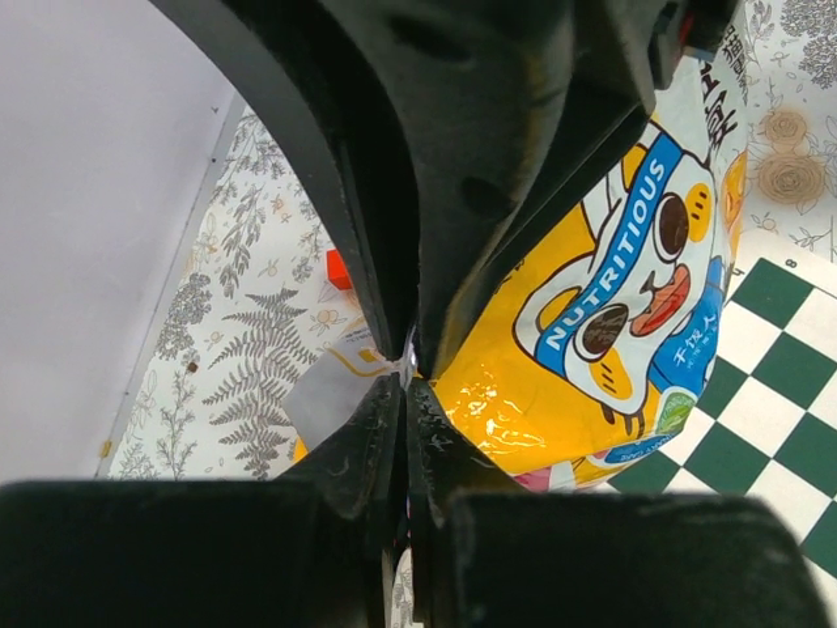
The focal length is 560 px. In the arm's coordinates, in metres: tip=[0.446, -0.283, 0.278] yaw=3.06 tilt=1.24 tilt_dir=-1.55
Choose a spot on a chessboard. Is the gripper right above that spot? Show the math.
Chessboard: at (821, 432)
Going straight down, the gripper lands at: (513, 475)
Error right in the picture ≈ 0.189 m
Error up in the picture ≈ 0.020 m
Picture right, in the arm's axes = (cos(yaw), sin(yaw)) = (cos(3.06), sin(3.06)) = (-0.997, 0.082)
Picture up, in the arm's axes = (-sin(yaw), cos(yaw)) = (-0.082, -0.997)
Move = error right * picture right + error up * picture up = 0.189 * (-0.997, 0.082) + 0.020 * (-0.082, -0.997) = (-0.190, -0.004) m
New position = tip + move = (0.446, -0.283) + (-0.190, -0.004) = (0.256, -0.287) m
Length of the move = sqrt((-0.190)^2 + (-0.004)^2) = 0.190 m
Lined up (within 0.02 m)? 0.190 >= 0.02, so no
